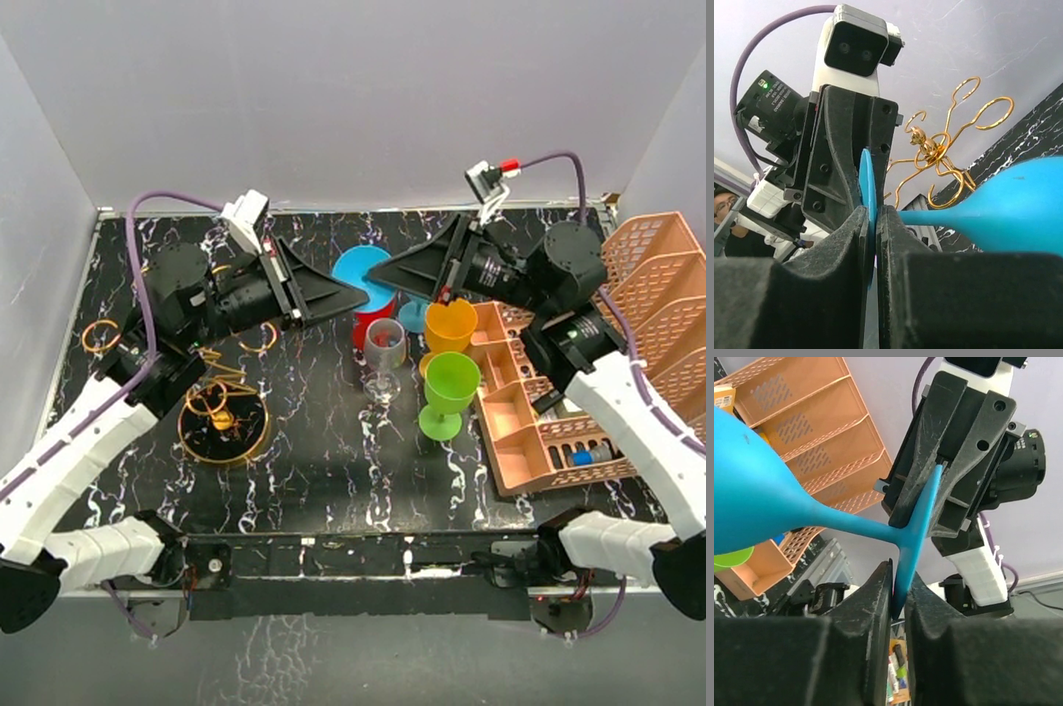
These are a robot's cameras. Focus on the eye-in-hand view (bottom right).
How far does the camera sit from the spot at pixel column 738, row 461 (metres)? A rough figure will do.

0.11

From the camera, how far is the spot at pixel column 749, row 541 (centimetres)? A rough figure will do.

13

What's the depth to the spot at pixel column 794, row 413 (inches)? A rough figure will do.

25

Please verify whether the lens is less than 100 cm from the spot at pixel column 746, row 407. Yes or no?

yes

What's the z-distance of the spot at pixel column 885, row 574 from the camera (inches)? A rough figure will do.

5

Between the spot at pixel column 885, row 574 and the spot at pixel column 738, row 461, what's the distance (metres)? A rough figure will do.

0.07

